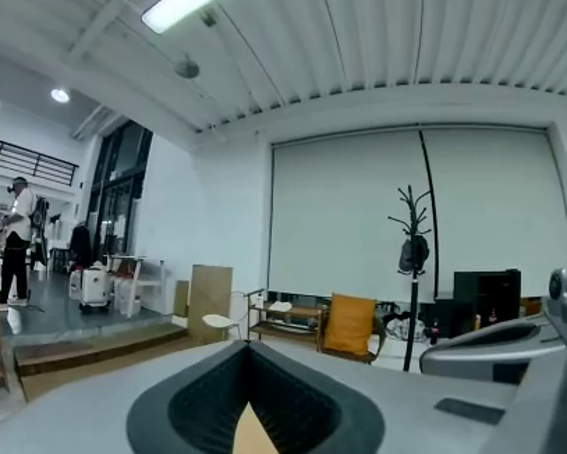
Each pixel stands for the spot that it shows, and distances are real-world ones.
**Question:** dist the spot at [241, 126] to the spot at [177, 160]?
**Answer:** My estimate is 1.25 m.

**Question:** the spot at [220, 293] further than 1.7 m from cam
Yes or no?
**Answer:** Yes

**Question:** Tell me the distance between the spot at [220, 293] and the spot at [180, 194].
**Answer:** The distance is about 1.60 m.

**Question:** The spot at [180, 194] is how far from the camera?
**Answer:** It's roughly 2.87 m from the lens.

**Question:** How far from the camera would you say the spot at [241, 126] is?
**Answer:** It's 2.58 m away.

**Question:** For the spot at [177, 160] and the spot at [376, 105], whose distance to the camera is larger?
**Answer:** The spot at [177, 160] is more distant.

